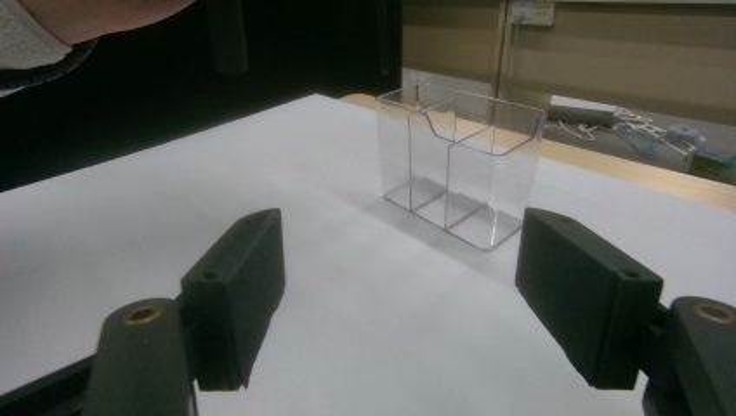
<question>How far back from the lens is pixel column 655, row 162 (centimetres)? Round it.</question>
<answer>161 centimetres.</answer>
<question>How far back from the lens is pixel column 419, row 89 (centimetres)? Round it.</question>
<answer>35 centimetres.</answer>
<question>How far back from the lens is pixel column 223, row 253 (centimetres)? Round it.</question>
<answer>8 centimetres.</answer>
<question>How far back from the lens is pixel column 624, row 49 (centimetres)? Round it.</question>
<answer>127 centimetres.</answer>
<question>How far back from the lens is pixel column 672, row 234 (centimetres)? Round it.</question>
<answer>31 centimetres.</answer>
